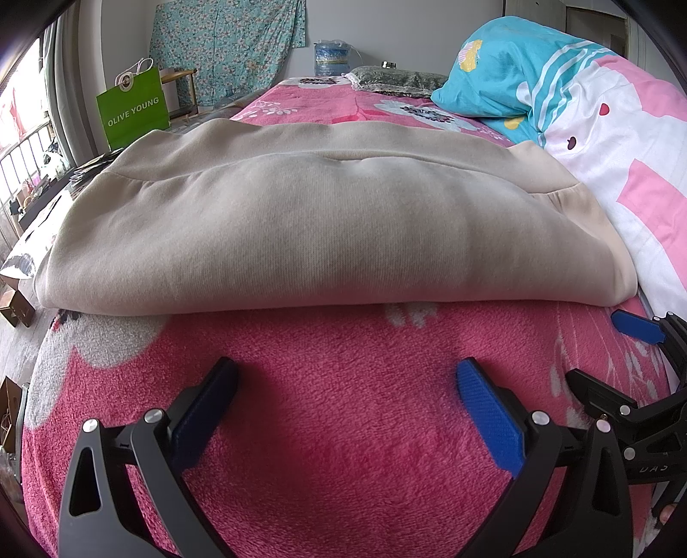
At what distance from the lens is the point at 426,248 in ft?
0.288

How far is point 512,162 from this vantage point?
0.748ft

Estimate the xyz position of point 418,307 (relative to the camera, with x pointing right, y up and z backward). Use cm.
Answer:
(3.3, -1.2, -11.3)

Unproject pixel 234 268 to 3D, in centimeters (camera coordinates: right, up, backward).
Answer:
(-3.7, 0.4, -8.4)

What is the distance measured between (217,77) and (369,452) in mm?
2175

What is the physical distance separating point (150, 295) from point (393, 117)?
52.5 centimetres

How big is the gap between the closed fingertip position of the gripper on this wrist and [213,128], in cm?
20.2

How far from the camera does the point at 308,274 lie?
0.282 feet

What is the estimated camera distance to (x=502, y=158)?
0.230 metres

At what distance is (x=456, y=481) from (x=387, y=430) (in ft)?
0.112

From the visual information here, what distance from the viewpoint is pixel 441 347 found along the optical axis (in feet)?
0.331

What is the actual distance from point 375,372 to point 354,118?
0.461 meters

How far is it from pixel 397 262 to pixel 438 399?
0.054 meters

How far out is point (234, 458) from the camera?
70mm

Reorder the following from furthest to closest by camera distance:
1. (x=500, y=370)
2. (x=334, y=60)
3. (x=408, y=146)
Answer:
1. (x=334, y=60)
2. (x=408, y=146)
3. (x=500, y=370)

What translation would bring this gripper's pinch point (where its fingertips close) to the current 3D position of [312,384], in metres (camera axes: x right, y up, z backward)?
(-0.011, -0.004, 0.040)

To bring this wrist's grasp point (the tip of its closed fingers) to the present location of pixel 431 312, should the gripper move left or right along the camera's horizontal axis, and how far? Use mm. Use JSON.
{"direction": "right", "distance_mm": 39}

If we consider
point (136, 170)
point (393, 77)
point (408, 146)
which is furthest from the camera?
point (393, 77)

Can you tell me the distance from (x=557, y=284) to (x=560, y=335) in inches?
1.23

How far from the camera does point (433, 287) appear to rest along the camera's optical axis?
0.094 metres

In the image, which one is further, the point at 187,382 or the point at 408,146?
the point at 408,146

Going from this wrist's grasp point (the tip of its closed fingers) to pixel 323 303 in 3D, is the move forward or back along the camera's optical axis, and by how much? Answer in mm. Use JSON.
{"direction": "back", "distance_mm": 35}

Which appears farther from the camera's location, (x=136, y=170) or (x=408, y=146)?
(x=408, y=146)

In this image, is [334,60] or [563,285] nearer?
[563,285]

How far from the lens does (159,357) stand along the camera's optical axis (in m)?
0.086

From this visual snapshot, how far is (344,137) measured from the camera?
0.218m

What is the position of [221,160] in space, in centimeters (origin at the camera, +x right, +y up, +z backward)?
(-9.1, 8.9, -16.6)
